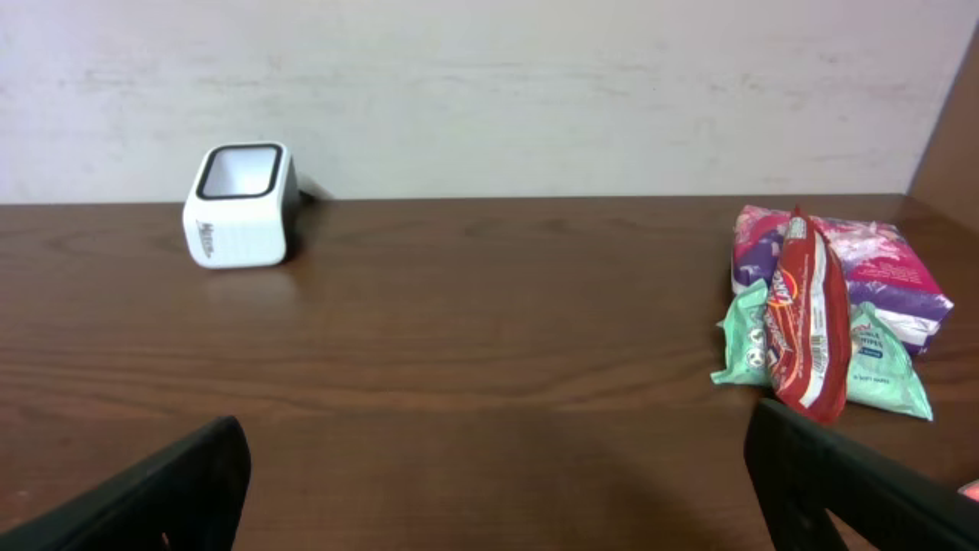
- distance from fingertips to the white barcode scanner: 43 cm
- finger-to-green packet at [884, 387] gap: 33 cm
- tool tip to the red wrapper: 29 cm
